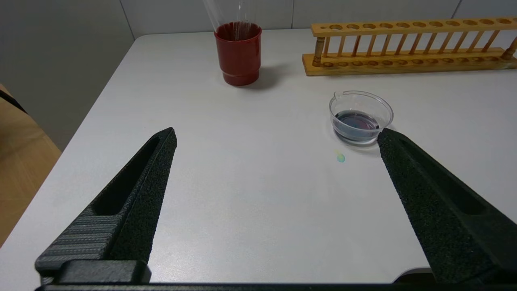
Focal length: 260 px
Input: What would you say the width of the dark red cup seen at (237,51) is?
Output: 0.074 metres
